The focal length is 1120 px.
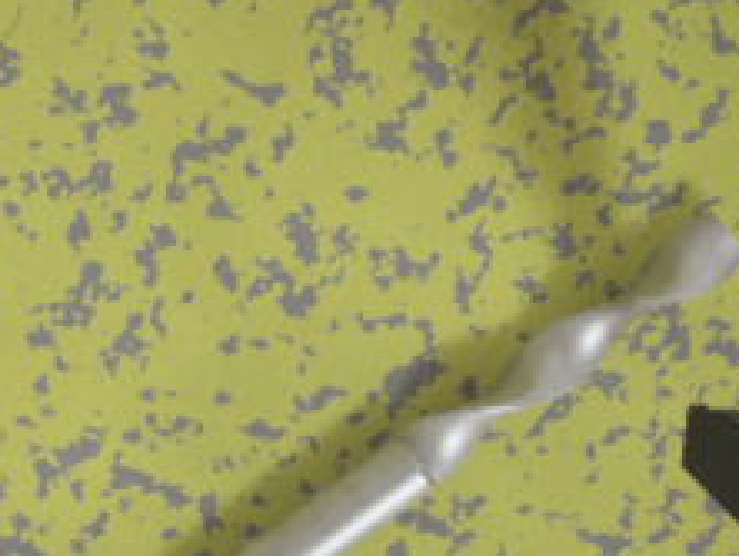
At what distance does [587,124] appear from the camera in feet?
0.48

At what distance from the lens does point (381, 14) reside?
0.446 ft

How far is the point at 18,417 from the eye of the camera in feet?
0.47

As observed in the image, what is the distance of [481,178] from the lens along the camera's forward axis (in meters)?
0.14

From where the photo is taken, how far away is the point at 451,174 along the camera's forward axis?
144 mm

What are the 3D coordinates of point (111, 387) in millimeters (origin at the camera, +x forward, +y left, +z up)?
(144, 34, -15)

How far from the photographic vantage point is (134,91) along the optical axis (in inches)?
5.23

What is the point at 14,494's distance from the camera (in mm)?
147

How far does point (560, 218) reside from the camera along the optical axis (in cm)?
14.9

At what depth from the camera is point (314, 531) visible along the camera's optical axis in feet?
0.48
